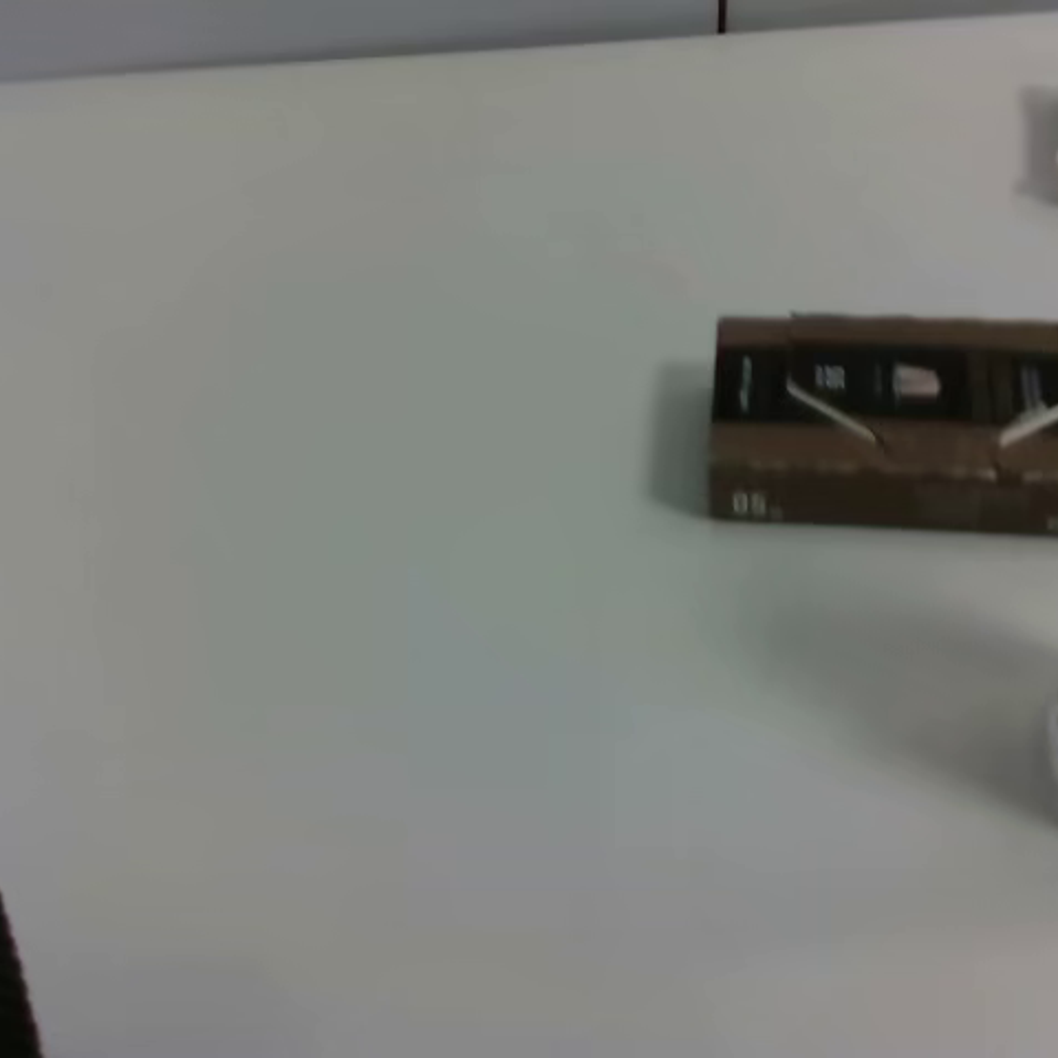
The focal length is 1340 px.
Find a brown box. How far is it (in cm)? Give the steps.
Position in the image: (940, 426)
Edge pixels: (937, 529), (947, 317)
Size in the image = √((947 − 937)² + (529 − 317)²) = 212 px
Real size ≈ 7.7 cm
Depth = focal length × real size / size in the image = 1340 × 7.7 / 212 = 48.7 cm
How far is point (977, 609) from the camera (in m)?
0.45
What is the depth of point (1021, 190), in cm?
57.5
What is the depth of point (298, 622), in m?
0.47
